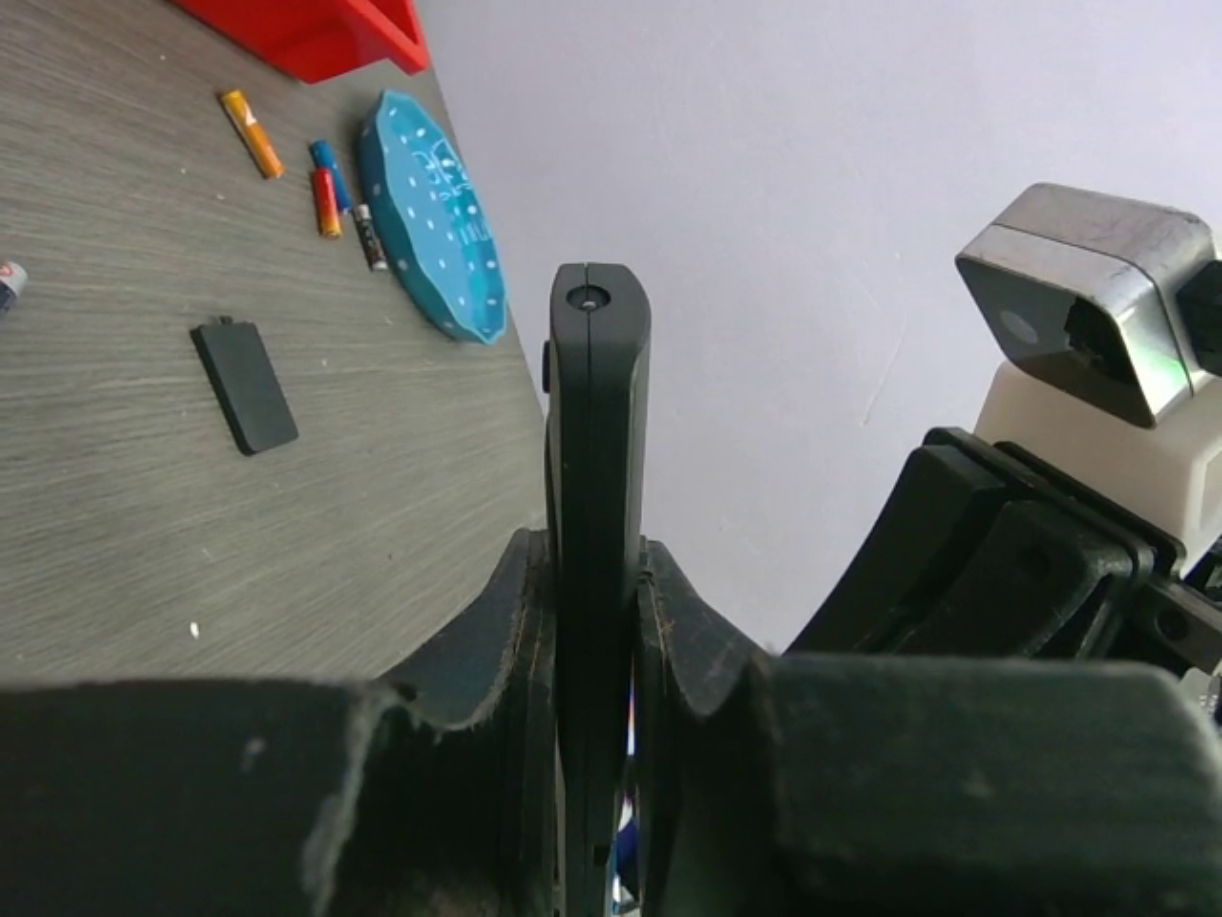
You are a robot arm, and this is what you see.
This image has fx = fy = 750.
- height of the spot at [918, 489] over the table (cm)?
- 23.8 centimeters
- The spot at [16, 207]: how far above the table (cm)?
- 0.0 centimeters
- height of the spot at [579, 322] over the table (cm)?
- 19.1 centimeters
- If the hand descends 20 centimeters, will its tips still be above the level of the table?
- no
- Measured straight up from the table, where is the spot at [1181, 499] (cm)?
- 28.1 centimeters
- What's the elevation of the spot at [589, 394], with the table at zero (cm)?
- 19.1 centimeters
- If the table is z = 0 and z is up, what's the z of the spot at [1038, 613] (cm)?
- 24.9 centimeters
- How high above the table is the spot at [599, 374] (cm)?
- 19.2 centimeters
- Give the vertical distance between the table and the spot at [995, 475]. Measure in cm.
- 25.5 centimeters
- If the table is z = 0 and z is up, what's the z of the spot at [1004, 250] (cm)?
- 26.4 centimeters
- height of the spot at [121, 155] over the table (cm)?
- 0.0 centimeters
